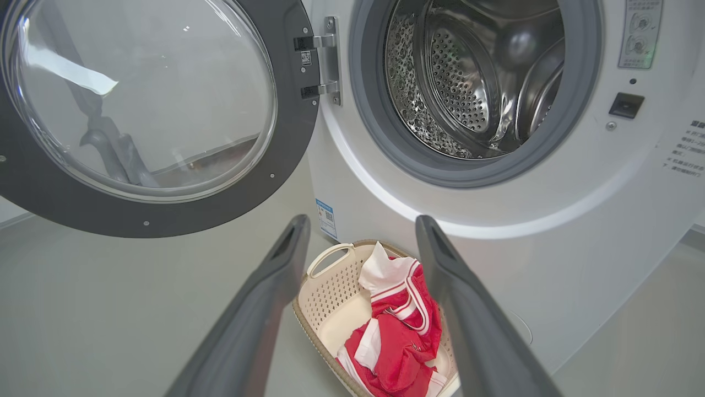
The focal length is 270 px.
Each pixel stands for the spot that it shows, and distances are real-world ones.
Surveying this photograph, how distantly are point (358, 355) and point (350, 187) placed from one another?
30.2 centimetres

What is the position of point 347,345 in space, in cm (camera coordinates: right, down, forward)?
(-0.8, 22.0, 47.0)

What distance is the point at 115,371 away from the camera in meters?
0.485

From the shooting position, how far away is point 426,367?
447mm

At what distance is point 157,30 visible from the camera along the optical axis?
0.290 metres

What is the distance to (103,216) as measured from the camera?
341 millimetres

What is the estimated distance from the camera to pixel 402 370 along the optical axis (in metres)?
0.385

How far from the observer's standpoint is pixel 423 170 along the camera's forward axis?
42.1 cm

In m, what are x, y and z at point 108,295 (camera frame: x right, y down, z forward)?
(-0.580, 0.181, 0.622)

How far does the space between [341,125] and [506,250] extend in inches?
13.58

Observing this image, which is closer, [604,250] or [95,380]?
[604,250]

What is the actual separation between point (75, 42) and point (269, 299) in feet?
1.212

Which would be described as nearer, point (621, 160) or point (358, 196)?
point (621, 160)

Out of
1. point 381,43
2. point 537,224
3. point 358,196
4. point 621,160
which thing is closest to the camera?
point 621,160

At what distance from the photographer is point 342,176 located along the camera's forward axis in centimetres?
53.9

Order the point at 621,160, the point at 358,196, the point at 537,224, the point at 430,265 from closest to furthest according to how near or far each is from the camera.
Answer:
the point at 430,265 < the point at 621,160 < the point at 537,224 < the point at 358,196

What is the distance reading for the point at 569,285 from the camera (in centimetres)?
33.6

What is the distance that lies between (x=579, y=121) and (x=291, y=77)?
37.4cm

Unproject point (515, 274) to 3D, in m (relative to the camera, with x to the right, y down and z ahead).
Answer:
(0.235, 0.078, 0.381)

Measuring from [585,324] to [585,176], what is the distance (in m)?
0.209

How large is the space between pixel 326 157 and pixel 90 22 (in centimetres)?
36.9

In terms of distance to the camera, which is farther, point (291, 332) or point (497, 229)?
point (291, 332)

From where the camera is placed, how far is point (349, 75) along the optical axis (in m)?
0.436
